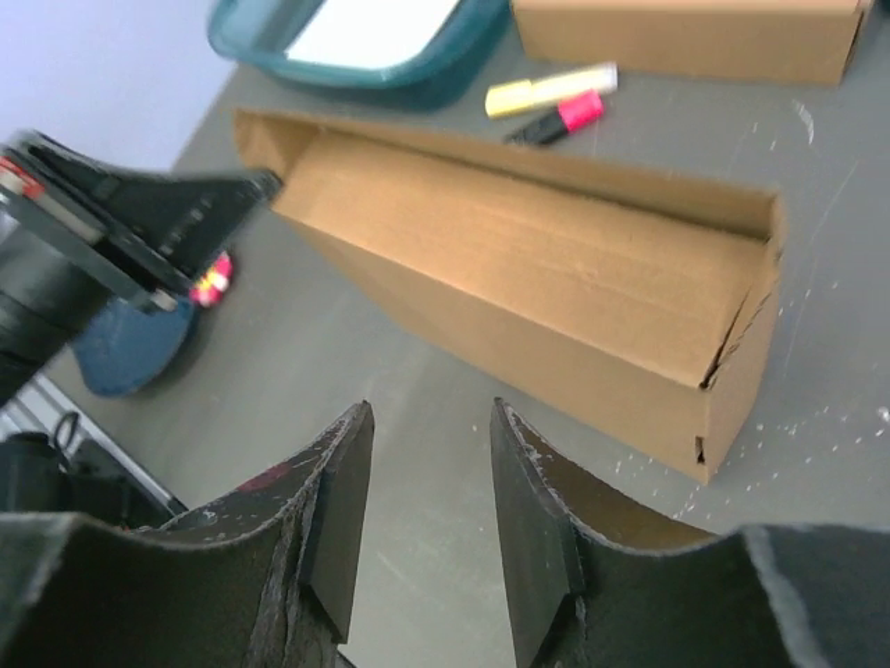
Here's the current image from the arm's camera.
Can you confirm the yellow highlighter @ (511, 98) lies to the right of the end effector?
Yes
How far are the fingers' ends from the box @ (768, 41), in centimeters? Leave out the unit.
40.6
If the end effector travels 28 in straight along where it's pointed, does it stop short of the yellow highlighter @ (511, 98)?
No
